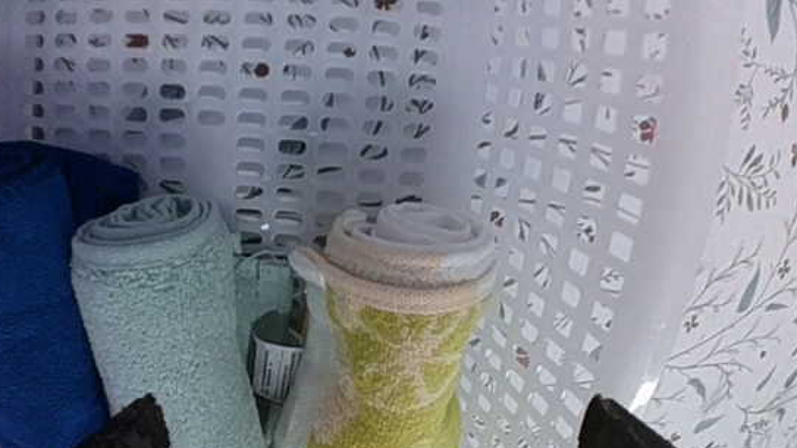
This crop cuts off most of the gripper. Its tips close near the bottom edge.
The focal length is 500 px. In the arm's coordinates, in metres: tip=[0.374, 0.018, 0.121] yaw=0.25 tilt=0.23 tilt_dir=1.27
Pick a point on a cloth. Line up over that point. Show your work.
Cloth: pixel (408, 275)
Where the gripper would land: (351, 300)
Error right in the image ≈ 0.017 m
Error up in the image ≈ 0.010 m
Image right, in the arm's axes = (cos(yaw), sin(yaw)) = (cos(0.25), sin(0.25)) = (0.969, 0.247)
Image up, in the arm's axes = (-sin(yaw), cos(yaw)) = (-0.247, 0.969)
Move = error right × image right + error up × image up = 0.017 × (0.969, 0.247) + 0.010 × (-0.247, 0.969) = (0.014, 0.014) m
New position = tip + move = (0.374, 0.018) + (0.014, 0.014) = (0.388, 0.032) m
Distance to move = √(0.014² + 0.014²) = 0.01980 m
Already lined up (within 0.02 m)? 0.01980 < 0.02, so yes
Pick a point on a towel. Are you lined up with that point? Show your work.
Towel: pixel (0, 209)
Where the gripper would land: (351, 300)
Error right in the image ≈ -0.111 m
Error up in the image ≈ 0.034 m
Image right, in the arm's axes = (cos(yaw), sin(yaw)) = (cos(0.25), sin(0.25)) = (0.969, 0.247)
Image up, in the arm's axes = (-sin(yaw), cos(yaw)) = (-0.247, 0.969)
Move = error right × image right + error up × image up = -0.111 × (0.969, 0.247) + 0.034 × (-0.247, 0.969) = (-0.116, 0.006) m
New position = tip + move = (0.374, 0.018) + (-0.116, 0.006) = (0.258, 0.024) m
Distance to move = √((-0.116)² + 0.006²) = 0.116 m
Lined up (within 0.02 m)? 0.116 ≥ 0.02, so no
